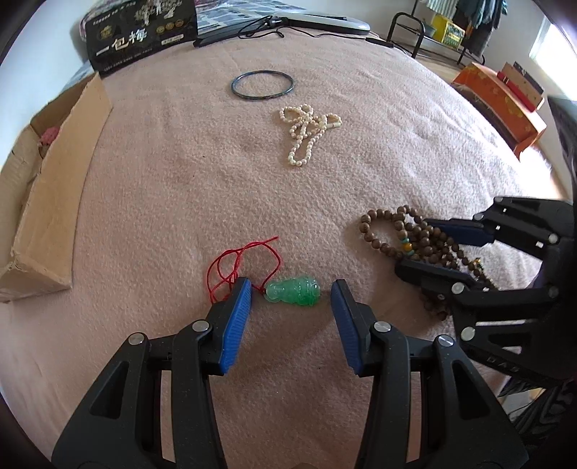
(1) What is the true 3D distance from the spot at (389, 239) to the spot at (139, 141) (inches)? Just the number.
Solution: 9.1
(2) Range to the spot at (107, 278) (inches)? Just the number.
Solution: 4.4
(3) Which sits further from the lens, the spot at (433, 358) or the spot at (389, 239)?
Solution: spot at (389, 239)
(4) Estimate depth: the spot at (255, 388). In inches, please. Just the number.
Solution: 3.8
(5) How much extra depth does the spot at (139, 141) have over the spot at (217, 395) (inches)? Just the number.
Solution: 2.9
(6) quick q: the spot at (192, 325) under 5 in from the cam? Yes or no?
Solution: Yes
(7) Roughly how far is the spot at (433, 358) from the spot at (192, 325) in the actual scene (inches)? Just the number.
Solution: 3.7
